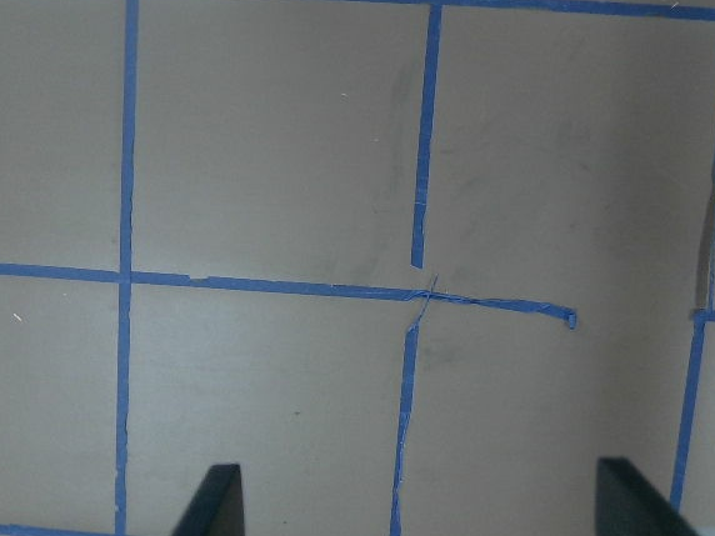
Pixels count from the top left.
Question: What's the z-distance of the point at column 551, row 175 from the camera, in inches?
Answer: I'd estimate 18.3 inches.

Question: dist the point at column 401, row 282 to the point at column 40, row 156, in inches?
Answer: About 12.5 inches.

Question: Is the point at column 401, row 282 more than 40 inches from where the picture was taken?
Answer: No.

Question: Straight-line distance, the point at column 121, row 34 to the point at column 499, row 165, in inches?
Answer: Approximately 12.7 inches.

